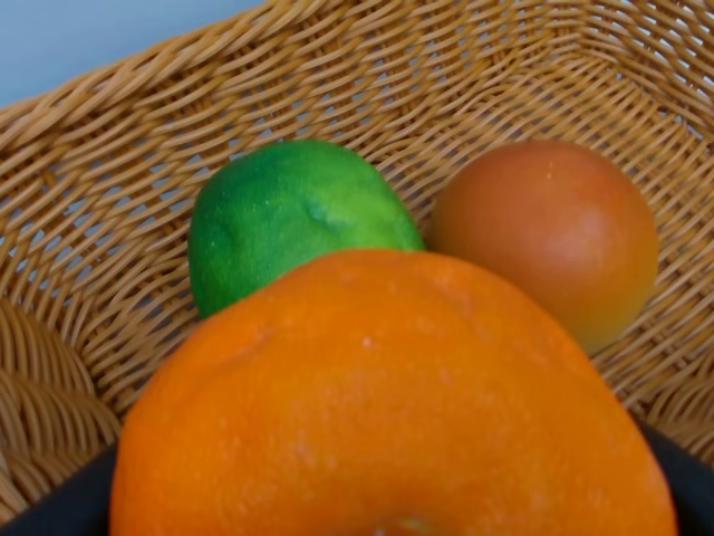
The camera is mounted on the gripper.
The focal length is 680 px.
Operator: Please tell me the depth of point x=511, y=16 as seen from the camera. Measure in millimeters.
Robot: 246 millimetres
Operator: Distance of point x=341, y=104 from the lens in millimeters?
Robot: 228 millimetres
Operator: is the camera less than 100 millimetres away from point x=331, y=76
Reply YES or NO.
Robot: NO
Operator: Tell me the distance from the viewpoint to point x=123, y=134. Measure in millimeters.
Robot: 190 millimetres
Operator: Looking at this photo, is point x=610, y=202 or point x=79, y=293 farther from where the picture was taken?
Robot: point x=79, y=293
